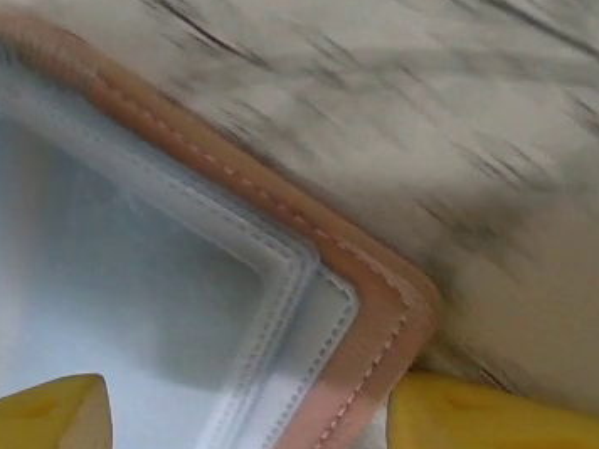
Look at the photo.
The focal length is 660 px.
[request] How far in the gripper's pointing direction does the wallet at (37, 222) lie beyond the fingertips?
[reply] 3.0 cm
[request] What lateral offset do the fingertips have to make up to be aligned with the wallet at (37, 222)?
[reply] 3.7 cm to the left
